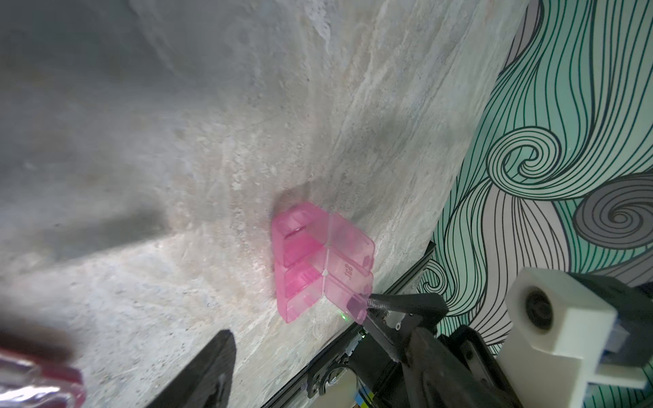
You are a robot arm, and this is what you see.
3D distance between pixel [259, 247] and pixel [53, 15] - 12.4 cm
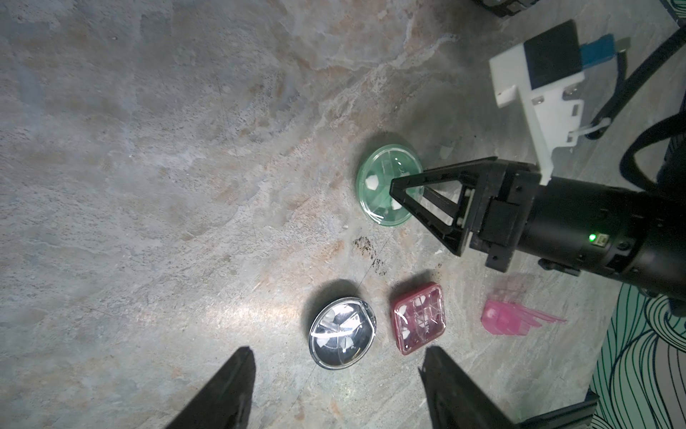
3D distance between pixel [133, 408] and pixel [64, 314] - 9.4 cm
